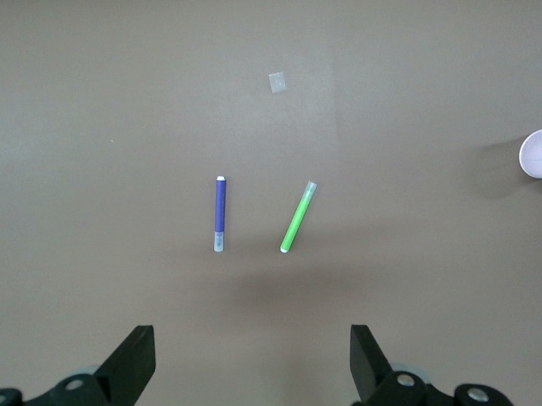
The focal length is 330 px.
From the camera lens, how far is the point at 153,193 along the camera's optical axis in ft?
1.923

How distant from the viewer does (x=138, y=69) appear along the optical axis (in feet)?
1.832

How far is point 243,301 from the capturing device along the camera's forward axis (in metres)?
0.605

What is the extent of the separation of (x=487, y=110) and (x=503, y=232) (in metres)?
0.209

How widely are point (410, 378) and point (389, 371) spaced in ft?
0.039

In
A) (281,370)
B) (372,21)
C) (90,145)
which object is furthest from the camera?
(281,370)

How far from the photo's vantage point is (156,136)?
572mm

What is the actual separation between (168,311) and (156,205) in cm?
20.0

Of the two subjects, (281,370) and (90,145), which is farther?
(281,370)

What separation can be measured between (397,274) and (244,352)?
1.041ft

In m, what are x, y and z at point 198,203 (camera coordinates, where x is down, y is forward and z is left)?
(0.001, 0.585, 0.128)

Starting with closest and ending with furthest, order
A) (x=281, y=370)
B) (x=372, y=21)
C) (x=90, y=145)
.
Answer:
(x=372, y=21)
(x=90, y=145)
(x=281, y=370)

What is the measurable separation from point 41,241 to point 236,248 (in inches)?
14.28

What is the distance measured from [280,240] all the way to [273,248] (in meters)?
0.020

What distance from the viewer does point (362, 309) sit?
1.954 feet

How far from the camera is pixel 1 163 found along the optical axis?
1.944 ft

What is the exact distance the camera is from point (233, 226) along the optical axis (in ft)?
1.927

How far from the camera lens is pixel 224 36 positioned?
0.544m

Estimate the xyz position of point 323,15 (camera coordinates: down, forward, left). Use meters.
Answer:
(-0.300, 0.532, -0.084)

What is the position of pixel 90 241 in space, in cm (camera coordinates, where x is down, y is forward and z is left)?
(7.1, 60.5, 33.0)

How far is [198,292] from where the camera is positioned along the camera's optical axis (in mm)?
608

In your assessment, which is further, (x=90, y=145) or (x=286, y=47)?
(x=90, y=145)
